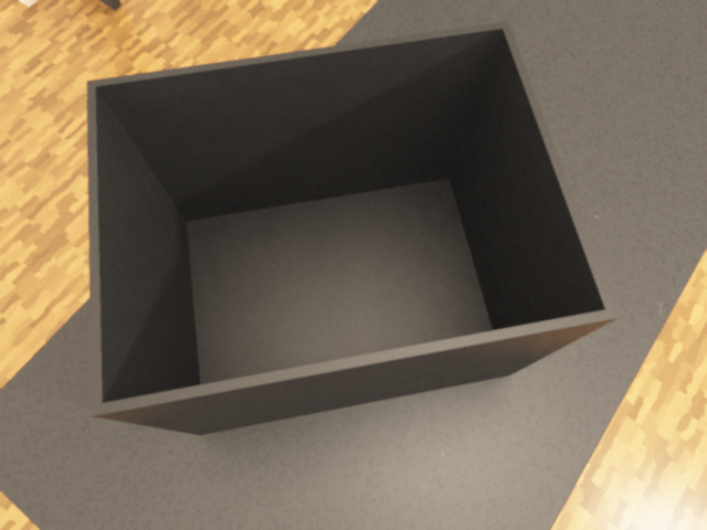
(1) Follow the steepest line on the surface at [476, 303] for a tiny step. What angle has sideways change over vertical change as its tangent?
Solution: 90 degrees.
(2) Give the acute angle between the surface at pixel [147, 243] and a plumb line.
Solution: 0 degrees.
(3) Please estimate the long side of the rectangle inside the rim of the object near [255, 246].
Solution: 14.1 in.
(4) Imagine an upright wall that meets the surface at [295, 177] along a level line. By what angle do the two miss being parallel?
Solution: 0 degrees.
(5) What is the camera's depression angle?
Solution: 70 degrees.
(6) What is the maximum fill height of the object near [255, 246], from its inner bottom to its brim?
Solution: 10.5 in.
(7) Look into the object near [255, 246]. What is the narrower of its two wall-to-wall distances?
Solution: 10.4 in.
